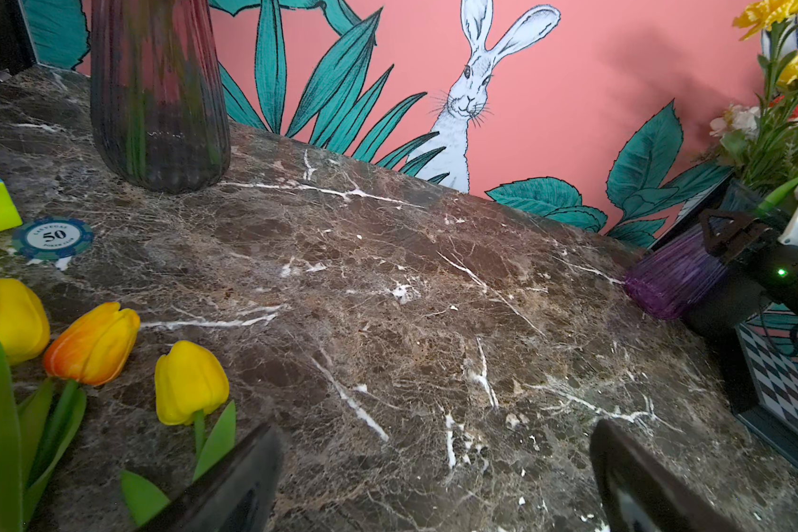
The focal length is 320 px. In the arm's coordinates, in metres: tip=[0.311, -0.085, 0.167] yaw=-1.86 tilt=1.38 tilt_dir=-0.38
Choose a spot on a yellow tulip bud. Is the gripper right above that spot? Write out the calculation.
Yellow tulip bud: pixel (86, 357)
Spot straight below the gripper: below the image
Offset right in the image ≈ -0.152 m
Offset up in the image ≈ 0.061 m
Image right, in the arm's axes = (cos(yaw), sin(yaw)) = (cos(-1.86), sin(-1.86)) = (-0.285, -0.958)
Image up, in the arm's axes = (-sin(yaw), cos(yaw)) = (0.958, -0.285)
Move = offset right · image right + offset up · image up = -0.152 · (-0.285, -0.958) + 0.061 · (0.958, -0.285) = (0.102, 0.128) m
Goal = tip + move = (0.311, -0.085) + (0.102, 0.128) = (0.413, 0.043) m
Distance to move = √(0.102² + 0.128²) = 0.164 m
Lined up (within 0.02 m)? 0.164 ≥ 0.02, so no
